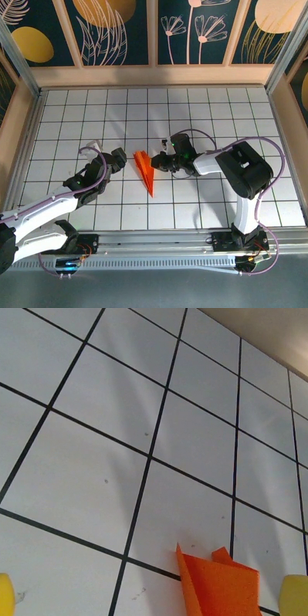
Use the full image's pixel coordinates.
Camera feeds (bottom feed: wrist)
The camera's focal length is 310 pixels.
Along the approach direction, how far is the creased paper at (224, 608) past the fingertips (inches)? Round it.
3 inches
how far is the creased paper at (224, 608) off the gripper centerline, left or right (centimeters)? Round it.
6 centimeters right
